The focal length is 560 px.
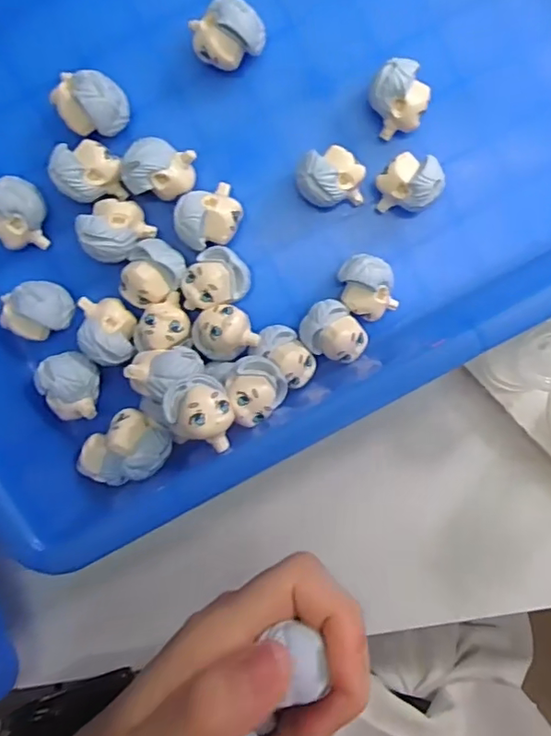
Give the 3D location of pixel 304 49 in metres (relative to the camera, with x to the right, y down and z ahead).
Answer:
(0.013, -0.136, 0.236)

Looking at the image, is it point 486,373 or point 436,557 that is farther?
point 436,557

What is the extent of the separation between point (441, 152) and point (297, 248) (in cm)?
7.6

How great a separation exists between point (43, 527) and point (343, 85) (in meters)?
0.21

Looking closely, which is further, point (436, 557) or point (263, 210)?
point (436, 557)

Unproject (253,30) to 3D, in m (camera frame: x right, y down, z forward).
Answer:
(-0.007, -0.133, 0.220)

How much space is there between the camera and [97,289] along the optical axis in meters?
0.25

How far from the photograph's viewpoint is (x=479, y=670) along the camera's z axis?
1.202 ft

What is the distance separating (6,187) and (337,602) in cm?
19.7

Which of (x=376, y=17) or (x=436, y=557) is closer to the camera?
(x=376, y=17)

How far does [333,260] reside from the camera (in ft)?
0.81

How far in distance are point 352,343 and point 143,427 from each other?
0.09 metres

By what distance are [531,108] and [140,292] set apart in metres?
0.18

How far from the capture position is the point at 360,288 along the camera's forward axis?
229 millimetres

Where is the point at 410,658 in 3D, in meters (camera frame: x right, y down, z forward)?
(0.091, 0.192, 0.362)

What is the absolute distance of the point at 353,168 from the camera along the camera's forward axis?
0.23 metres

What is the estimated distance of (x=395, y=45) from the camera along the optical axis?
231mm

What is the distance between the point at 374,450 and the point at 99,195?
16.3cm

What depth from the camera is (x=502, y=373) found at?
0.24m

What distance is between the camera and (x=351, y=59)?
0.23 metres

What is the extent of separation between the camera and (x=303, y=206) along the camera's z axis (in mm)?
244
